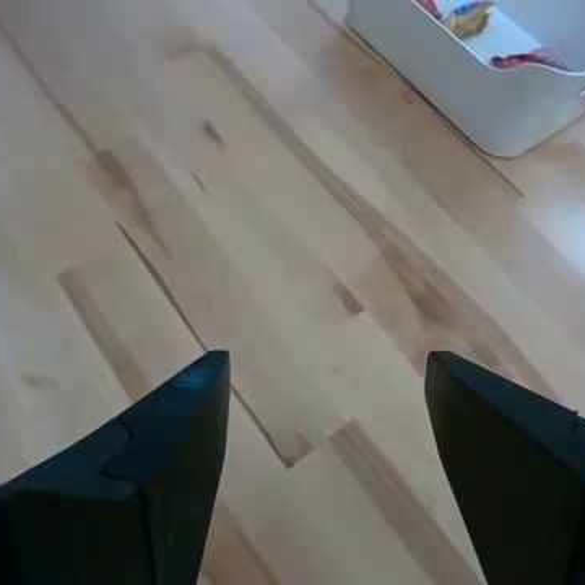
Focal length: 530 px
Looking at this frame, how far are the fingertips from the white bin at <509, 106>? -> about 27.5 centimetres
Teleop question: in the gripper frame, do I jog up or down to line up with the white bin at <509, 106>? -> up
